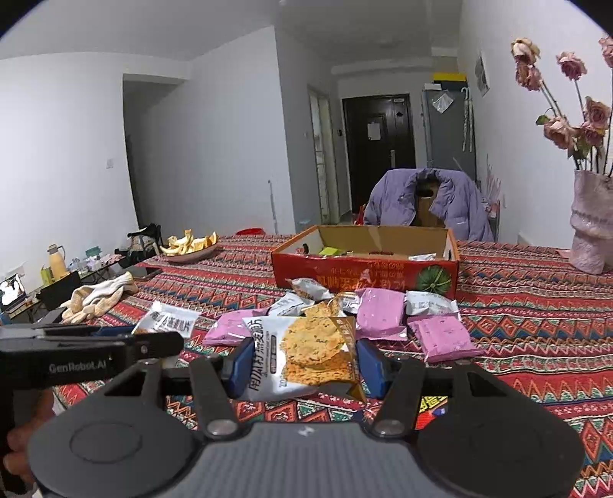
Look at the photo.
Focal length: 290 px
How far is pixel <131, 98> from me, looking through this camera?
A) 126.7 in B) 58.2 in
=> A
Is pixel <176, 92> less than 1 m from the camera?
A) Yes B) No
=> B
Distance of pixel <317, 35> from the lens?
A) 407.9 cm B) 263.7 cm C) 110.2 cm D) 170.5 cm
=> B
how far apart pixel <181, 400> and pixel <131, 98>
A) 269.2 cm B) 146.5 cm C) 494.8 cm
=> C
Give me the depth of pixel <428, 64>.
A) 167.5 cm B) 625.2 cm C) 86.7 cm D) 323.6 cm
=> D
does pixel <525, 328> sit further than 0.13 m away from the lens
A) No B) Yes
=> B
